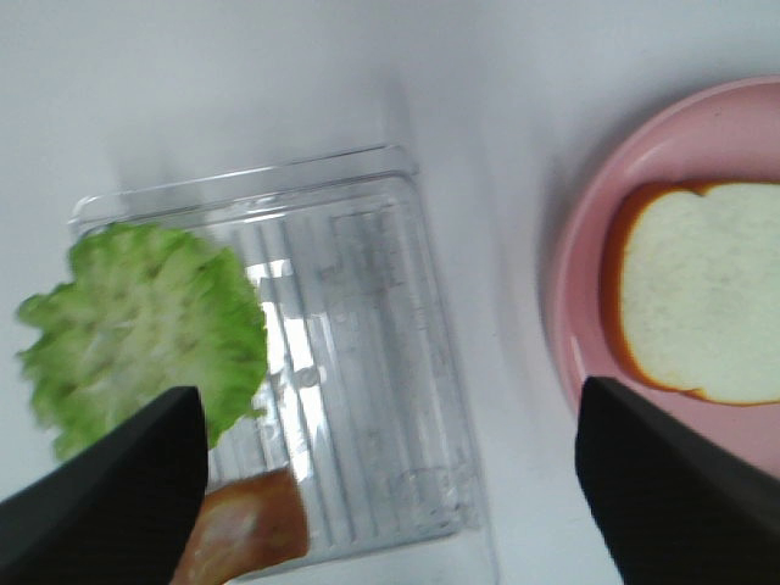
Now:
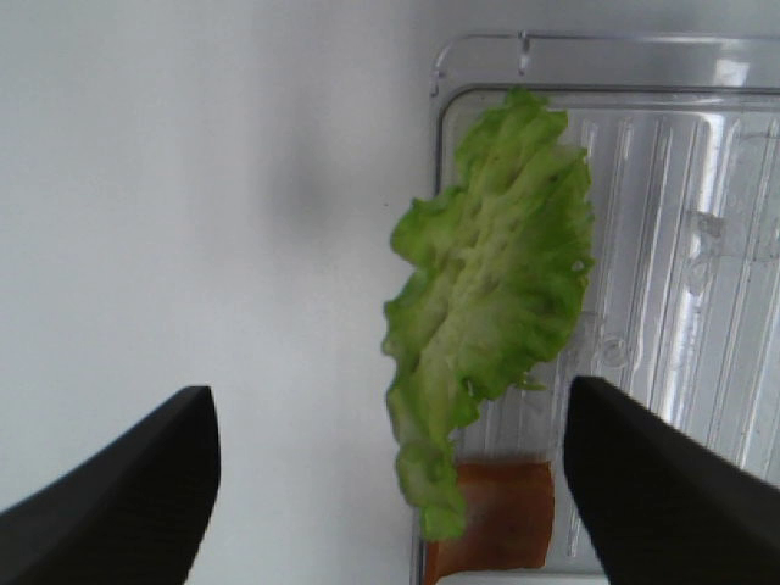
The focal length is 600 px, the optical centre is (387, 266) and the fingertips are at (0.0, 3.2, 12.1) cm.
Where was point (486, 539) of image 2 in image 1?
[259, 541]
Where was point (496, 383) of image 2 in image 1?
[224, 417]
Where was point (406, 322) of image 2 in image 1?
[53, 367]
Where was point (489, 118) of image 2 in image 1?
[89, 241]
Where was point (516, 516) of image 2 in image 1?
[275, 516]
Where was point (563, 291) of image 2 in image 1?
[252, 342]
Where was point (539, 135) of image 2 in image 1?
[163, 244]
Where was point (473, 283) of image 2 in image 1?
[160, 344]
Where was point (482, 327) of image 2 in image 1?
[194, 376]
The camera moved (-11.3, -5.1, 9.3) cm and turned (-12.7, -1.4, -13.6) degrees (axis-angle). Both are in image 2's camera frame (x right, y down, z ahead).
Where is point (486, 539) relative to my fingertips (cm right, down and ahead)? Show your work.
Match in image 1: (259, 541)
Lens distortion: small
With the camera's turn undone = (259, 541) rotated by (12.7, 1.4, 13.6) degrees = (240, 360)
Parallax in x = 240 - 486 = -246 px
Pixels from centre = 240 - 387 = -147 px
Depth = (focal length * move right - pixels from centre * move ahead) / parallax = (600 * (-11.3) - (-147) * 9.3) / (-246) = (-6780 - (-1367.1)) / (-246) = -5412.9 / (-246) = 22.0 cm
Right of the camera = (x - centre x) * depth / focal length = (486 - 387) * 22.0 / 600 = 3.6 cm
Down from the camera = (y - centre y) * depth / focal length = (539 - 266) * 22.0 / 600 = 10.0 cm
From the fingertips = (right, down, depth) - fingertips = (3.6, 10.0, 22.0) - (0.0, 3.2, 12.1) = (3.6, 6.8, 9.9) cm
Would the fingertips close on that exact spot? no
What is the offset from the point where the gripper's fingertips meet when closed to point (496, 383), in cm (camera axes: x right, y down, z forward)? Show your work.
Match in image 1: (224, 417)
Lens distortion: small
With the camera's turn undone = (224, 417) rotated by (12.7, 1.4, 13.6) degrees = (229, 242)
Parallax in x = 229 - 496 = -267 px
Pixels from centre = 229 - 387 = -158 px
Depth = (focal length * move right - pixels from centre * move ahead) / parallax = (600 * (-11.3) - (-158) * 9.3) / (-267) = (-6780 - (-1469.4)) / (-267) = -5310.6 / (-267) = 19.9 cm
Right of the camera = (x - centre x) * depth / focal length = (496 - 387) * 19.9 / 600 = 3.6 cm
Down from the camera = (y - centre y) * depth / focal length = (383 - 266) * 19.9 / 600 = 3.9 cm
From the fingertips = (right, down, depth) - fingertips = (3.6, 3.9, 19.9) - (0.0, 3.2, 12.1) = (3.6, 0.7, 7.8) cm
Would the fingertips close on that exact spot? no
